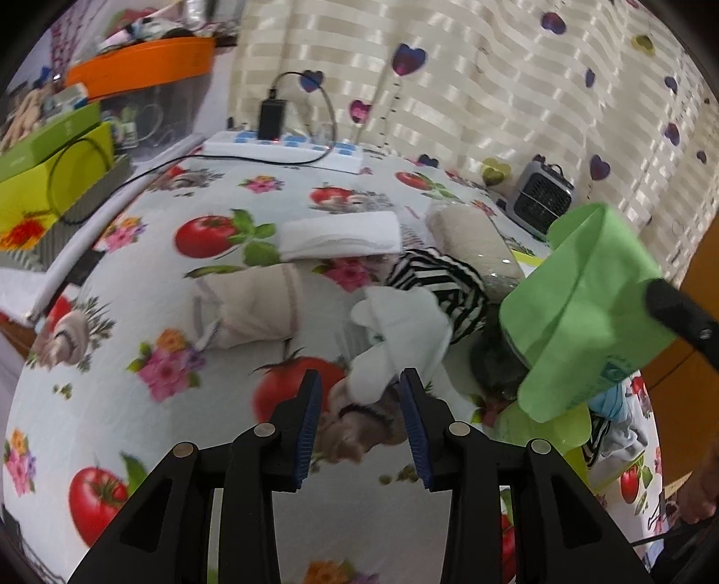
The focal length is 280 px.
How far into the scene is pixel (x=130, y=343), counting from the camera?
148 mm
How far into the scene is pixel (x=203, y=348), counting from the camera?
147 mm
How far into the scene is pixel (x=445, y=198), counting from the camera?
430 mm
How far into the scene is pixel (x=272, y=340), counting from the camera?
184 mm
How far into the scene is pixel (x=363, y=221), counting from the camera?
222 mm
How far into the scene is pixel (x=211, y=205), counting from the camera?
265 mm
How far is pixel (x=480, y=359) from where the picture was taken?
203 mm
